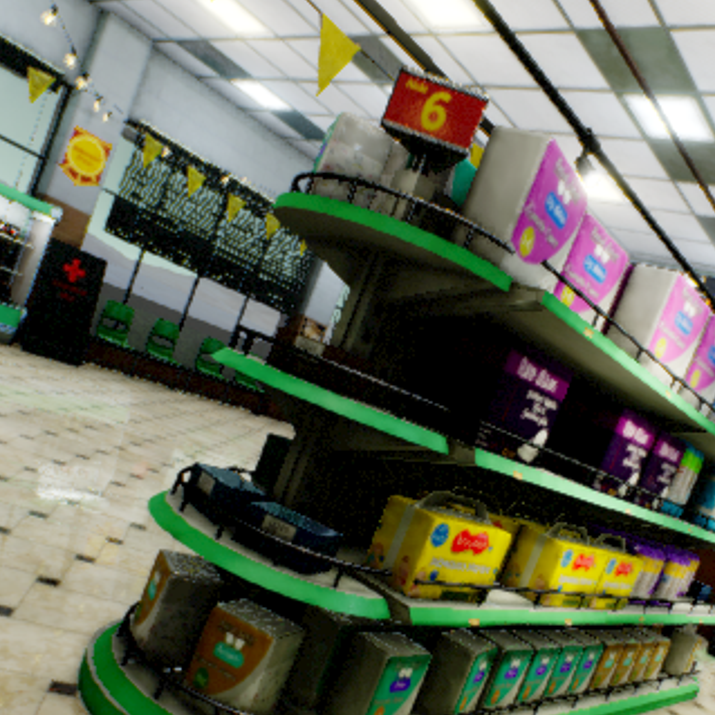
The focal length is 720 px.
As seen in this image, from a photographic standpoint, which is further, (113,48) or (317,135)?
(317,135)

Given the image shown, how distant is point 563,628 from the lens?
397 centimetres

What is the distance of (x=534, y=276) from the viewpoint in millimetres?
2683

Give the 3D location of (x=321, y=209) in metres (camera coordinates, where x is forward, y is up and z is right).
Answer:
(2.50, 0.46, -0.10)

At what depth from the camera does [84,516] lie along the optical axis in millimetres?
4631

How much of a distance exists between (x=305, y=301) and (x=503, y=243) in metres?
13.0

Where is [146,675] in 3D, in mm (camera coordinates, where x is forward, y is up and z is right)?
(2556, -1150, -747)

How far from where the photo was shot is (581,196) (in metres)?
2.79

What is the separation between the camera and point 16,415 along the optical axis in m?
6.85

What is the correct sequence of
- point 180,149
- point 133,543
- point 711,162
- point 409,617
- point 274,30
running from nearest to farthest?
point 409,617, point 133,543, point 711,162, point 274,30, point 180,149

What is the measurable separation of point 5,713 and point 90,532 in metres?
2.09

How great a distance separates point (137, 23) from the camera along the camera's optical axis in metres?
11.9

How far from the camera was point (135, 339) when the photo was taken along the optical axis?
13669 mm

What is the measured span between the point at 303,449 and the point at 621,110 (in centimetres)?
638

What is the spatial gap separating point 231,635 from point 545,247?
5.84ft

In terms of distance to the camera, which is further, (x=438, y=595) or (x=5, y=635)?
(x=5, y=635)

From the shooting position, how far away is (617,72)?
6.99 meters

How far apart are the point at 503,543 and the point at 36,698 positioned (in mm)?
1754

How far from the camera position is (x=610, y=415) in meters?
3.23

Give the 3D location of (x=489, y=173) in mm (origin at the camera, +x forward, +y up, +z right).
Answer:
(2584, 620, 474)

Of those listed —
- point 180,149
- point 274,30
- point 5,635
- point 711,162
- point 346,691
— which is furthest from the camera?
point 180,149

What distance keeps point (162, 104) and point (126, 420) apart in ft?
20.8

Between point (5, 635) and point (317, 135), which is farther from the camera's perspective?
point (317, 135)
